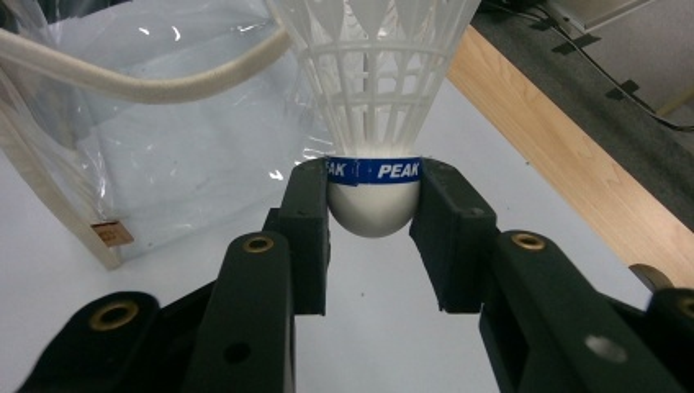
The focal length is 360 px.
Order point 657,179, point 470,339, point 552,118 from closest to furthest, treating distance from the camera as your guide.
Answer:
point 470,339, point 552,118, point 657,179

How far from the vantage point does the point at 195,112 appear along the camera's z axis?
35.2 cm

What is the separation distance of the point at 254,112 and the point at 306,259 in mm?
305

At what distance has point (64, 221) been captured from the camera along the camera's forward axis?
0.731ft

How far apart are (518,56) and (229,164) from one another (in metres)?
1.357

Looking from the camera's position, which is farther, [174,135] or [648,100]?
[648,100]

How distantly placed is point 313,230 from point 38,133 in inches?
7.60

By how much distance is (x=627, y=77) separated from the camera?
4.332ft

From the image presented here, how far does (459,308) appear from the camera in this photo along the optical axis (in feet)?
0.275

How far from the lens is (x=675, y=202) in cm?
109.9

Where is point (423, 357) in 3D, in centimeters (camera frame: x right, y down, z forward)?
(5.8, 12.1, 26.6)

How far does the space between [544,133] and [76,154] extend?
467mm

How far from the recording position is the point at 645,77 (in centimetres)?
132.5

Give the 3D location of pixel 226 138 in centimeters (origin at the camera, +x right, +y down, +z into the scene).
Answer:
(-11.4, -5.5, 34.0)

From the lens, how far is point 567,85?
1288mm

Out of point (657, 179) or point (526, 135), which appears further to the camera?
point (657, 179)

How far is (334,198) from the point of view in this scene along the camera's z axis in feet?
0.322

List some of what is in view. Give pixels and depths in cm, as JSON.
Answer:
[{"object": "white plastic shuttlecock", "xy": [372, 123], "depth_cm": 9.1}]
